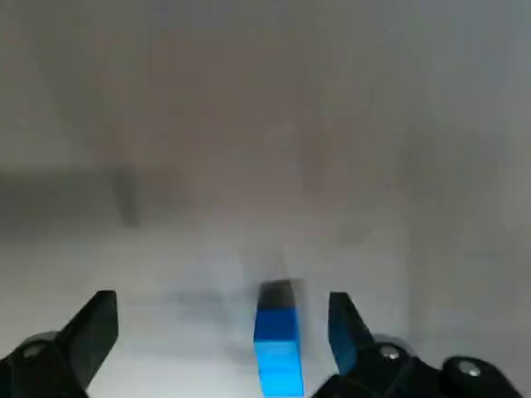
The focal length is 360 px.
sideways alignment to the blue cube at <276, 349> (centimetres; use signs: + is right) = 2.2
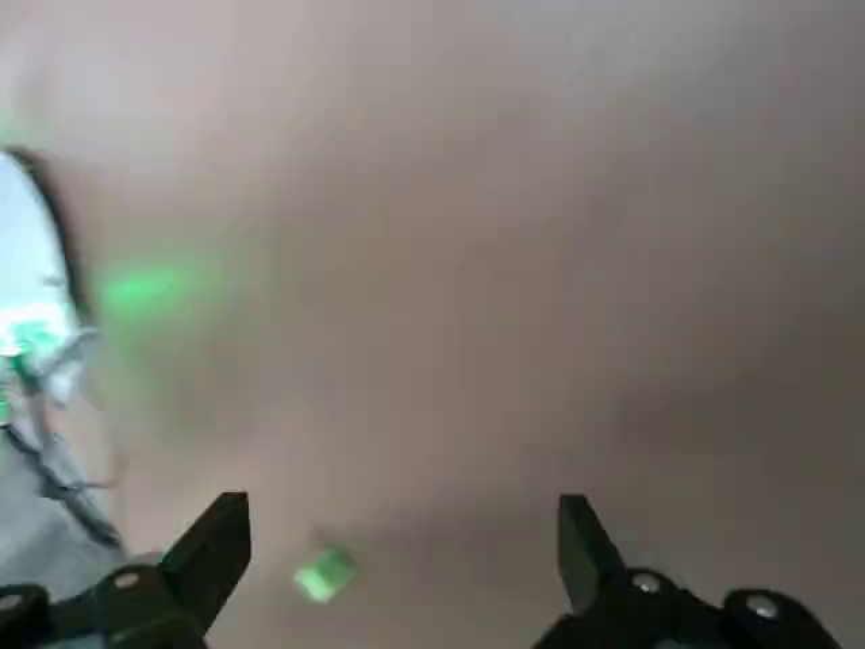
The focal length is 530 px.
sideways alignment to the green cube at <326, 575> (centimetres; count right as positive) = -6.2
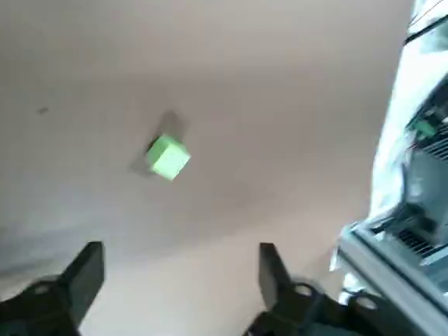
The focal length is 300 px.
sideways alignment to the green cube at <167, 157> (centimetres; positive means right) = -1.4
